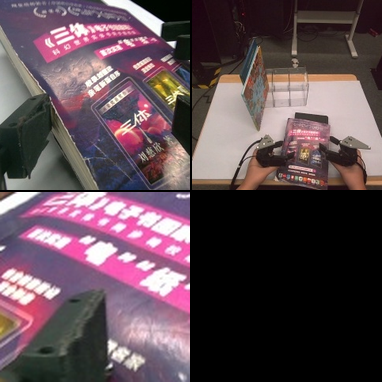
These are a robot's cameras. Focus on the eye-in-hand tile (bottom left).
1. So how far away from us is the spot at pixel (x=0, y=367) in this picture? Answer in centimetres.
around 11.7 cm
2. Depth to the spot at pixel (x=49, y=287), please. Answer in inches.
around 5.9 in
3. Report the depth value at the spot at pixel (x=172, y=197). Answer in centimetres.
around 17.7 cm
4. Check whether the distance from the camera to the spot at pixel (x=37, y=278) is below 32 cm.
yes
